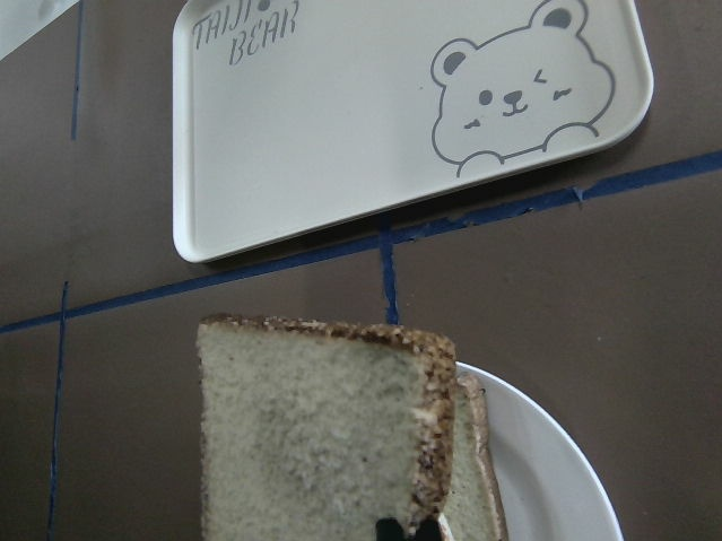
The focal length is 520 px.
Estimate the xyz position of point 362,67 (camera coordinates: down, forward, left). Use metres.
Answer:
(-0.154, 0.395, -0.001)

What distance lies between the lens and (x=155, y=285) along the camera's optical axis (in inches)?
19.16

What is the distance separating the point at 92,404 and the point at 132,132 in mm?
279

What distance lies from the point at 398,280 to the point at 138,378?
277 millimetres

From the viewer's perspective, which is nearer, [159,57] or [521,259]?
[521,259]

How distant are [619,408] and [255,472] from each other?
20.6cm

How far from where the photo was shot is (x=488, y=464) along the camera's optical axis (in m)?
0.275

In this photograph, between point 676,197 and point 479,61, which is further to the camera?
point 479,61

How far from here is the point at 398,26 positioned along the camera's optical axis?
1.258 feet

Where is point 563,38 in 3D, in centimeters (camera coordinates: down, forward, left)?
(-14.0, 31.5, -12.2)

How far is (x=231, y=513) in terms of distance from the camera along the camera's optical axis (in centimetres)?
15.2

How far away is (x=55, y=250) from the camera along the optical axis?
590mm

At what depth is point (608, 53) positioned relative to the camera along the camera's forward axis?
29.9 centimetres

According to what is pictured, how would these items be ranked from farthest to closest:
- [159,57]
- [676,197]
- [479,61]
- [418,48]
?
[159,57] → [418,48] → [479,61] → [676,197]

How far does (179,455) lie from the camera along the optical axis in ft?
1.427

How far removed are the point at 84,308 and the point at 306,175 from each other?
30.1 cm

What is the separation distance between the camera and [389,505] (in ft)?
0.411

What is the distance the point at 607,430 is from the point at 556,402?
2.8 cm

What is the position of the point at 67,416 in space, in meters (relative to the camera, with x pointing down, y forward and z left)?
(0.147, 0.528, 0.297)

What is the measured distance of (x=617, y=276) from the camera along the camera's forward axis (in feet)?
0.924

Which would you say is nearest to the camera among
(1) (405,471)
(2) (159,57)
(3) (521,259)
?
(1) (405,471)

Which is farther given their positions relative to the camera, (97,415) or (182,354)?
(97,415)

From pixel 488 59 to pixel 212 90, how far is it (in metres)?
0.267
